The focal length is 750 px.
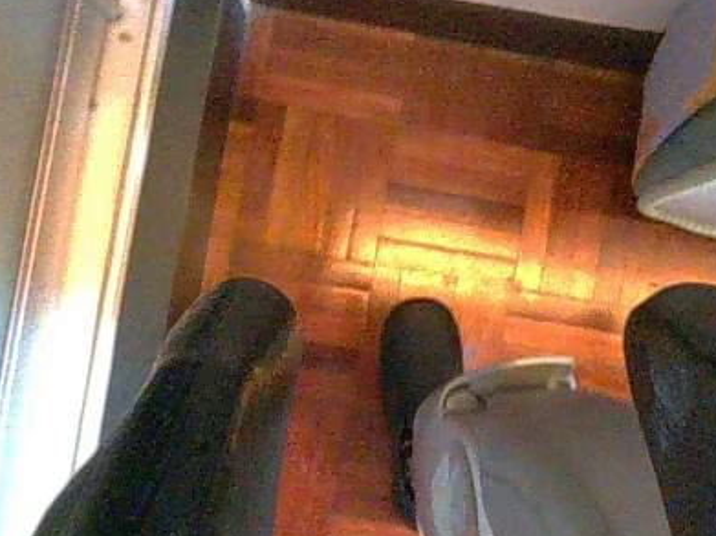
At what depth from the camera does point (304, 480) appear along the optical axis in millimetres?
647

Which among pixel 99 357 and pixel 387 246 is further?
pixel 387 246

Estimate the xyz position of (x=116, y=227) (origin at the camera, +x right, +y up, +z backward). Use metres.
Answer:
(-0.170, 0.028, -0.534)

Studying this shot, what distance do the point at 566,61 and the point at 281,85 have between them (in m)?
0.254

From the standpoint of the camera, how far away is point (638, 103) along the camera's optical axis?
2.124 feet

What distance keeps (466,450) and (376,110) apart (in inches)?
16.43

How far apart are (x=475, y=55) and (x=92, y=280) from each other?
373 mm

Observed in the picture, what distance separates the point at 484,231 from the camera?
65.5cm

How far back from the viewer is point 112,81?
540mm

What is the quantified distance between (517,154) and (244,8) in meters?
0.268

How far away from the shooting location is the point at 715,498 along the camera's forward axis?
0.075 m

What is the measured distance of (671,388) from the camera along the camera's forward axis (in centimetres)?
8.7

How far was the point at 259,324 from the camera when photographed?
89 mm

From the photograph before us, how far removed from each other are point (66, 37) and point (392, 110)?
0.268 metres

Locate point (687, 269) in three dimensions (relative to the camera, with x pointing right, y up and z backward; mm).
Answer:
(301, -2, -654)

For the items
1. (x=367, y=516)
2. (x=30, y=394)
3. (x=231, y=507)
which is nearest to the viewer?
(x=231, y=507)

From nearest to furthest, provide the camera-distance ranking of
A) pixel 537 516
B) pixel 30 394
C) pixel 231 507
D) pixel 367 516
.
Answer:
1. pixel 231 507
2. pixel 537 516
3. pixel 30 394
4. pixel 367 516

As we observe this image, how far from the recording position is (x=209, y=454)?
67mm

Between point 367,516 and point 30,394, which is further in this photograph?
point 367,516

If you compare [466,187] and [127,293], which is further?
[466,187]

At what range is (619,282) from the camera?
0.652 m

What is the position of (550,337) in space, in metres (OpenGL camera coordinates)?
(0.173, -0.063, -0.654)

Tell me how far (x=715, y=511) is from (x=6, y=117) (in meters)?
0.478
